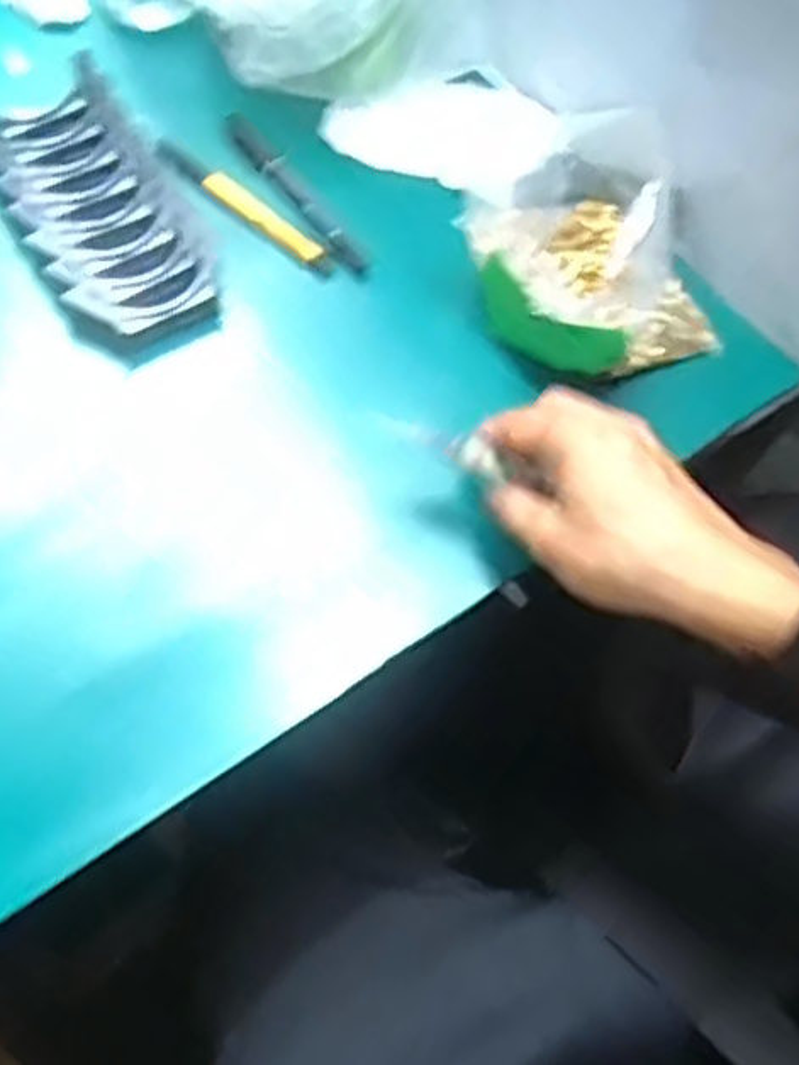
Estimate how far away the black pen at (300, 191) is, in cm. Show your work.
Edges: (228, 116), (366, 274)
Actual size across the line of sight: about 12.2 cm
Apparent size = sqrt((366 - 228)^2 + (274 - 116)^2) = 210 px
Focal length: about 1090 px
Depth = focal length * actual size / apparent size = 1090 * 12.2 / 210 = 63.3 cm
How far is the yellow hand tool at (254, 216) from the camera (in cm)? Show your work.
Edges: (157, 140), (331, 271)
Actual size across the line of sight: about 12.6 cm
Apparent size = sqrt((331 - 157)^2 + (271 - 140)^2) = 218 px
Depth = focal length * actual size / apparent size = 1090 * 12.6 / 218 = 63.0 cm
